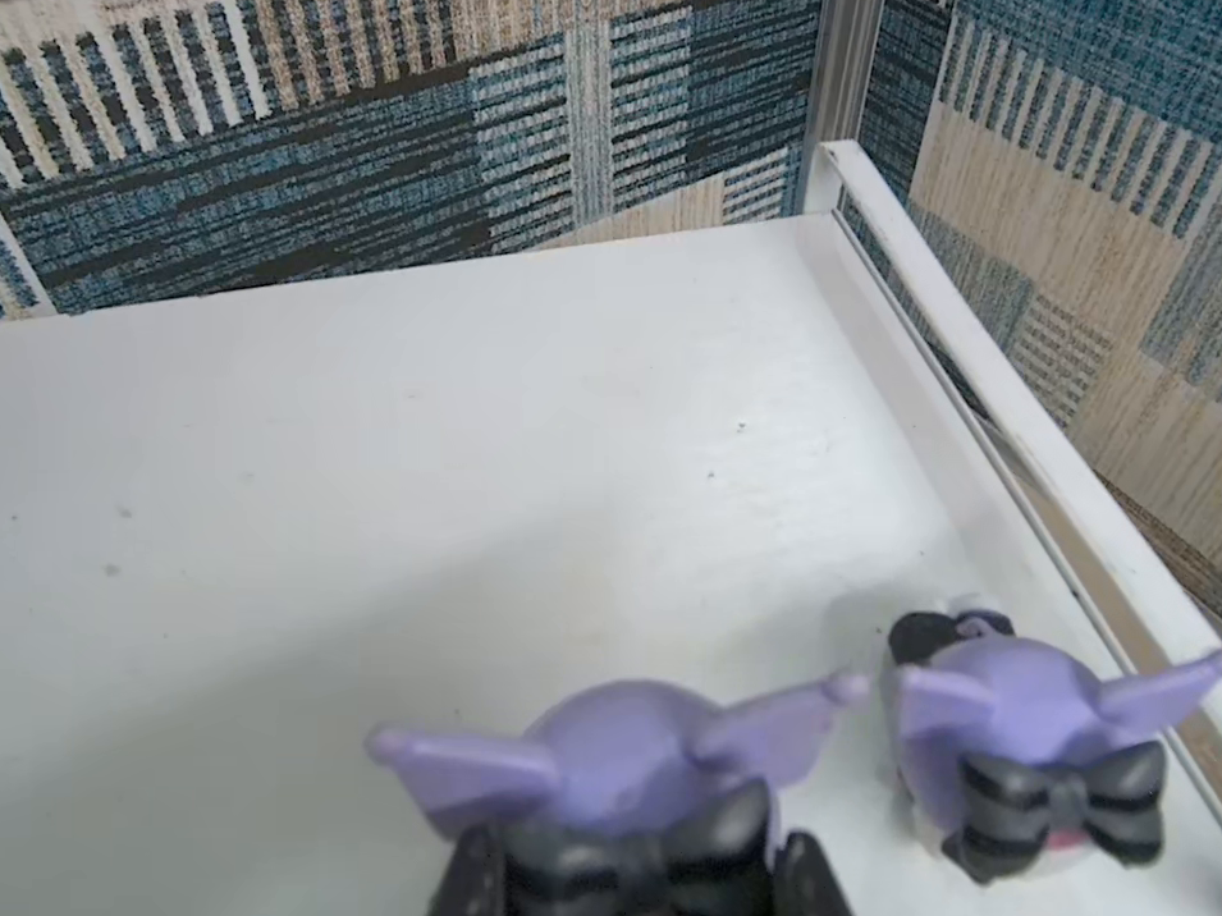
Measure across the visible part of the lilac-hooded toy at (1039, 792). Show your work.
Real size: about 3.1 cm
Edge pixels: (1026, 870), (1063, 651)
Apparent size = sqrt((1063 - 1026)^2 + (870 - 651)^2) = 222 px
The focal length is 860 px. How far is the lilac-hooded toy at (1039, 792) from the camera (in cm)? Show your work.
Depth = focal length * real size / apparent size = 860 * 3.1 / 222 = 12.0 cm
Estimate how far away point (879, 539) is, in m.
0.19
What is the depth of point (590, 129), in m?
0.61
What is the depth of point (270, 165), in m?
0.49
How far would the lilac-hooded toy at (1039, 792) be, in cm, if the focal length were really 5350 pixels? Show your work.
Depth = focal length * real size / apparent size = 5350 * 3.1 / 222 = 74.7 cm
